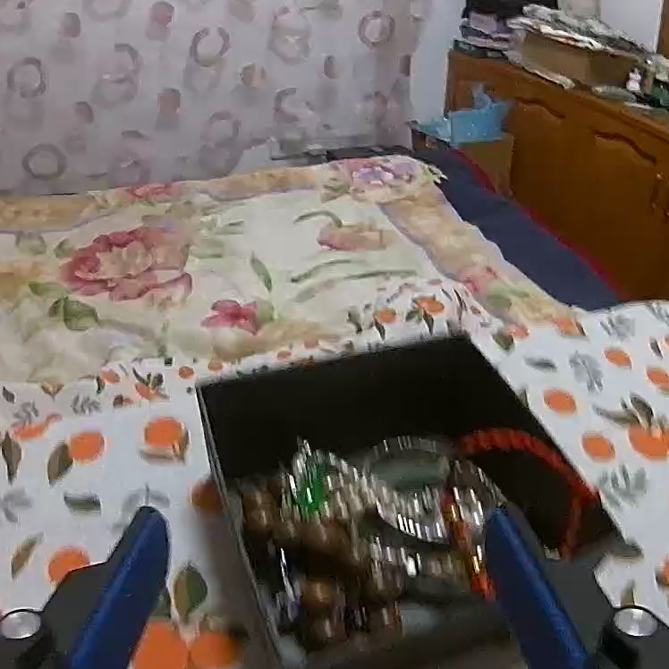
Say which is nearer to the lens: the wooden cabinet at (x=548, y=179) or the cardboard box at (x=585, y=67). the cardboard box
